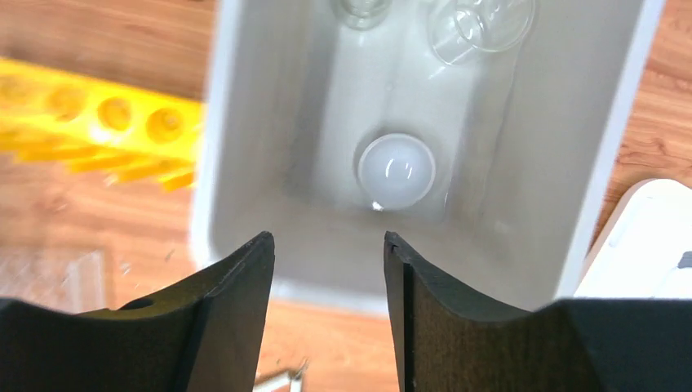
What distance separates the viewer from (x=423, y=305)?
0.08m

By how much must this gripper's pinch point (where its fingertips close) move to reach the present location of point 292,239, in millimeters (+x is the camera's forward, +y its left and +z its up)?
(95, 29, -12)

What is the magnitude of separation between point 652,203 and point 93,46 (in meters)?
0.53

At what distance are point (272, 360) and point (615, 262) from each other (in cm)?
35.5

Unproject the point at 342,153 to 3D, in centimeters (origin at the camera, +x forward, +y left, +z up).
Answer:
(31.9, 0.0, 3.6)

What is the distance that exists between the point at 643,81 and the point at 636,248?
0.16 metres

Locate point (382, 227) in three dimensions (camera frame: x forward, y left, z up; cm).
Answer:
(31.1, -3.5, -3.0)

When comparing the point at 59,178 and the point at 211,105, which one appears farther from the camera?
the point at 59,178

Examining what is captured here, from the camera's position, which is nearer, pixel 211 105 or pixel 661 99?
pixel 211 105

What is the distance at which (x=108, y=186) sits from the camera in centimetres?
31.9

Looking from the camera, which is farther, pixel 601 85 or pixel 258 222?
pixel 258 222

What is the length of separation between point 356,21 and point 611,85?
19.8 cm

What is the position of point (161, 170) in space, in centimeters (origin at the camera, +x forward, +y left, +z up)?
(26.9, 14.0, 1.8)

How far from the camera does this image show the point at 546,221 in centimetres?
21.2

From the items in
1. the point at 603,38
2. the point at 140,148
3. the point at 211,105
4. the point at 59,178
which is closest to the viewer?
the point at 211,105

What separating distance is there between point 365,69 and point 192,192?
19.2cm

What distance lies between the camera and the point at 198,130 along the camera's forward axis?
0.741 ft

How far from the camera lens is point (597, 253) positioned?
338 millimetres

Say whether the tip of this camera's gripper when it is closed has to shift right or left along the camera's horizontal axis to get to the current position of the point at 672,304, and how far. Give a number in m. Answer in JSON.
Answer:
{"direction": "right", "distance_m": 0.038}

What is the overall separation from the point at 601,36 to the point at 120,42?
0.36m

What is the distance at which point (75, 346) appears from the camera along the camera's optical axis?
0.04m

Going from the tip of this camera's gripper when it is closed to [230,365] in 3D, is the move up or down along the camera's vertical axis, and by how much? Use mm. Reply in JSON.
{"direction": "down", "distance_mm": 24}

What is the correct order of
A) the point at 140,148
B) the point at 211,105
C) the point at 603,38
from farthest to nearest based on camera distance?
the point at 140,148, the point at 603,38, the point at 211,105

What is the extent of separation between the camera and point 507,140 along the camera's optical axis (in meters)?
0.27

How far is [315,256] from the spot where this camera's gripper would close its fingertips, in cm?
7.9

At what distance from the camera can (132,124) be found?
0.22 meters

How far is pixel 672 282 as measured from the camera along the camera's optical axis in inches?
13.79
